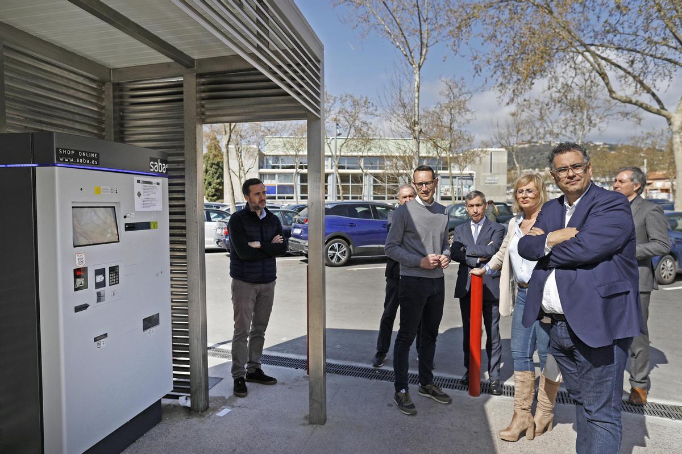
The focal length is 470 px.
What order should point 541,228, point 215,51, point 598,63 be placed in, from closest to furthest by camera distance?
1. point 541,228
2. point 215,51
3. point 598,63

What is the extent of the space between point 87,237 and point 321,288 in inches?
64.9

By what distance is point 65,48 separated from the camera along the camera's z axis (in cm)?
338

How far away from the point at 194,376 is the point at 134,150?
6.01 feet

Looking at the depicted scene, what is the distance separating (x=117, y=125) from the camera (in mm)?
3877

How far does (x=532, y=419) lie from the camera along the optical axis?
11.4ft

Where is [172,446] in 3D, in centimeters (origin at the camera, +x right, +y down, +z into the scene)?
(-117, 153, 328)

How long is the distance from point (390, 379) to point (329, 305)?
3.39 meters

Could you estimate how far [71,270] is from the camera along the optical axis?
8.44 ft

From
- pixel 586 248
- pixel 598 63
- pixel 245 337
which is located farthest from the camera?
pixel 598 63

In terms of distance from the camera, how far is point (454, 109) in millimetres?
21797

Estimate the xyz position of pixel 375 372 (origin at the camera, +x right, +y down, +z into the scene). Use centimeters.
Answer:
(35, 148, 478)

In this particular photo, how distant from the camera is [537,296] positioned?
2.63 meters

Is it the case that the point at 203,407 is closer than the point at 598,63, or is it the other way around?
the point at 203,407

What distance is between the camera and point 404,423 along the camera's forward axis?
367cm

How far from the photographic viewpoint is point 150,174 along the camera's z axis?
3.33 m

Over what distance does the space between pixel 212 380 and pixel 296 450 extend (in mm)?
1539

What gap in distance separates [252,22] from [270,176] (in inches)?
1652

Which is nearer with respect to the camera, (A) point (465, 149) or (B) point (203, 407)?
(B) point (203, 407)

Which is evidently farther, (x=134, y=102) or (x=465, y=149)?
(x=465, y=149)

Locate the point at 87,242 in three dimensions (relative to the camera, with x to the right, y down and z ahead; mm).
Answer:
(-1457, 88, 2705)

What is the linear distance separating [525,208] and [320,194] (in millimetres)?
1631

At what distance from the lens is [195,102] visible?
3662 mm
